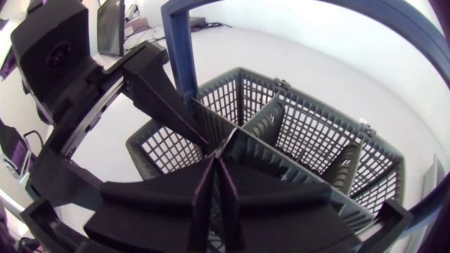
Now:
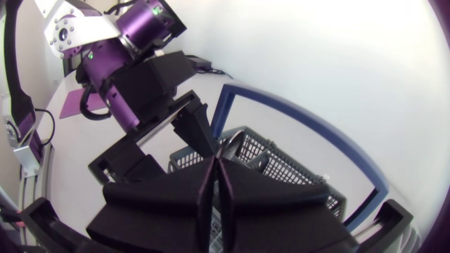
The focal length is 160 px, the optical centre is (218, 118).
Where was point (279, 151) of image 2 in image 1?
[297, 93]
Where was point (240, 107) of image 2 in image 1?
[246, 53]
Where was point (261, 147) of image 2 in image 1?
[268, 93]
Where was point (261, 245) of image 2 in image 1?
on the gripper
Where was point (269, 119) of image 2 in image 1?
[283, 60]
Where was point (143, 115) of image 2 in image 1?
[50, 101]
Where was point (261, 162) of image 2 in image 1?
[274, 115]
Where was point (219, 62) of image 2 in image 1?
[215, 16]
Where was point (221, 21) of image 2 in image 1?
out of view
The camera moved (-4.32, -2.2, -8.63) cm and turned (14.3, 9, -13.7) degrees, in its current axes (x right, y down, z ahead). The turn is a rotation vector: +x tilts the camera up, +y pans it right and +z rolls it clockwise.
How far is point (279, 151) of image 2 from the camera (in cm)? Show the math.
Same point in image 1: (297, 93)
Lens distortion: too large to triangulate
Depth by eye ~ 23.7 cm
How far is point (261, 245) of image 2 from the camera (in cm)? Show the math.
Same point in image 1: it moves with the camera, so can't triangulate
Depth by eye ~ 2.6 cm
